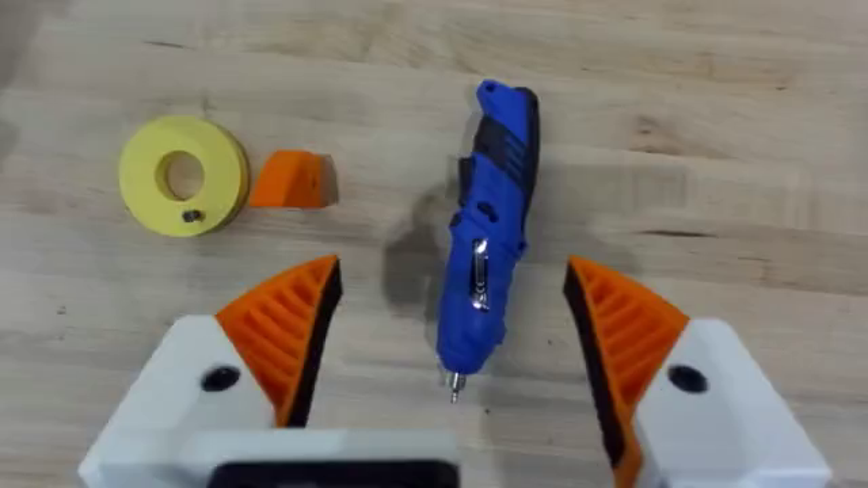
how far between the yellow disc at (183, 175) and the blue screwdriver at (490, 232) 23.4 centimetres
